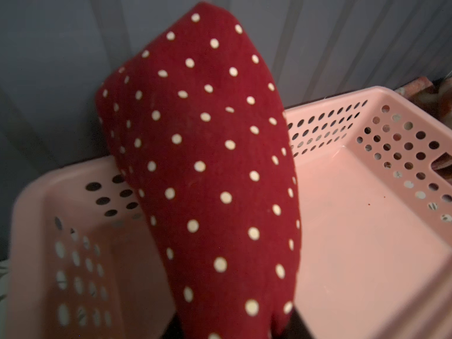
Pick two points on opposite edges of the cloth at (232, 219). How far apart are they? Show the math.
Real size ≈ 12.6 cm
Edge pixels: (160, 35), (278, 336)
Size in pixels = sqrt((278 - 160)^2 + (336 - 35)^2) = 323 px
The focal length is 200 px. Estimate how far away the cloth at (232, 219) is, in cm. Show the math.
Depth = focal length * real size / size in pixels = 200 * 12.6 / 323 = 7.8 cm
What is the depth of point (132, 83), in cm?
9.3
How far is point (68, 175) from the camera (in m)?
0.113
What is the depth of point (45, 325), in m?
0.078
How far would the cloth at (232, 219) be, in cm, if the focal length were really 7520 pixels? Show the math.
Depth = focal length * real size / size in pixels = 7520 * 12.6 / 323 = 293.3 cm
